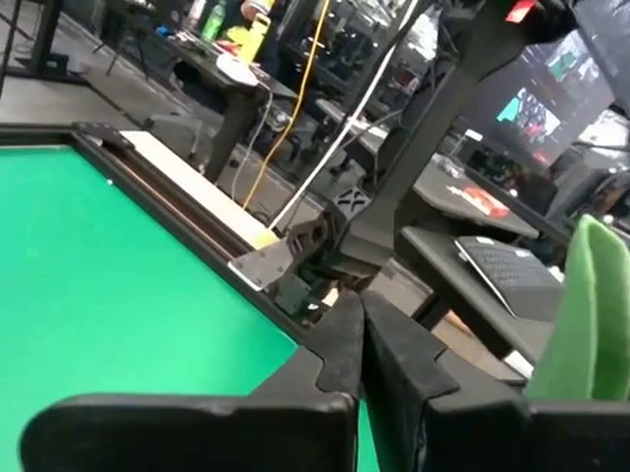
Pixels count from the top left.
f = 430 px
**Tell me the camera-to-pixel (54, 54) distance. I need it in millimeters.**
Around 2837 mm.

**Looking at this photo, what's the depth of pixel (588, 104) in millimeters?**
Around 1115 mm.

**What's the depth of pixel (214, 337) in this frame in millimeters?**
Around 415 mm.

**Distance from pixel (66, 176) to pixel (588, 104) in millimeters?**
Around 1215 mm.

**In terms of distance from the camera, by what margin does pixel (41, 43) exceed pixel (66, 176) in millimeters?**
Around 2078 mm.

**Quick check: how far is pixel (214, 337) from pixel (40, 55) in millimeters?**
Around 2981 mm.

